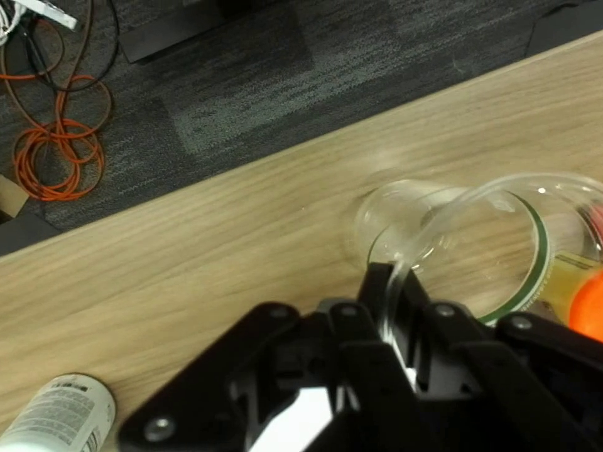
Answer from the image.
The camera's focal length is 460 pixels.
What distance separates the spot at pixel (187,299) from the camera?
[A] 26.5cm [B] 13.5cm
A
I want to know how far the spot at pixel (482,48) is from the spot at pixel (96,423).
[A] 201.6cm [B] 133.4cm
B
How far away does the spot at pixel (440,193) sit from the point where this was shot?
[A] 25.6cm [B] 13.1cm
A
What's the z-distance of the spot at pixel (482,48) from the camera?
[A] 195.7cm [B] 127.4cm
B
How far is the spot at pixel (17,210) from me, looking through this camera?
[A] 41.7cm [B] 23.6cm [C] 73.6cm [D] 130.0cm
D
Any idea how far the spot at pixel (17,210) is from the spot at pixel (440,193)?
[A] 136.3cm [B] 272.1cm
A
What's the camera's distance to the spot at pixel (96,423)?
[A] 118.0cm [B] 24.9cm [C] 54.2cm
B
